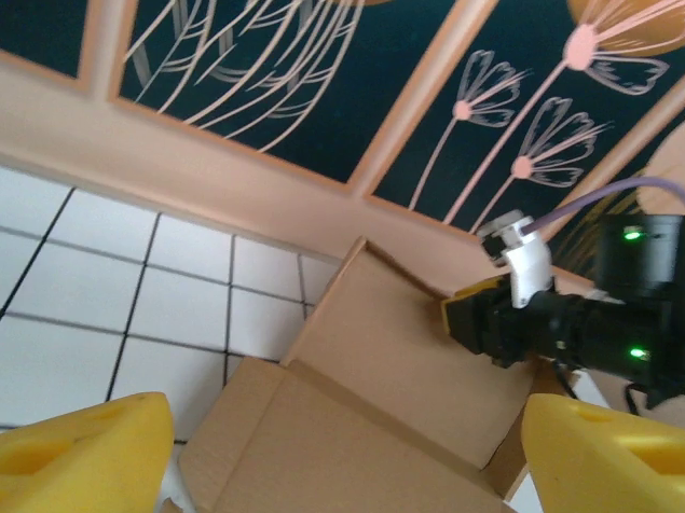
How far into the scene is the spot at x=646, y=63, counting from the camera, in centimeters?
Approx. 56.2 cm.
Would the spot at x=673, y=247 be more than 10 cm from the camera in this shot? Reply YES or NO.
YES.
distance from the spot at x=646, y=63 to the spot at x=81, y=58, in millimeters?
Approx. 696 mm.
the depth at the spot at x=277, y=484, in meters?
Approx. 0.352 m.
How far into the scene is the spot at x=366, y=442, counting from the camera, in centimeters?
Approx. 42.1 cm.
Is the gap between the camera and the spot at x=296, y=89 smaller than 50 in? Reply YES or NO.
YES.
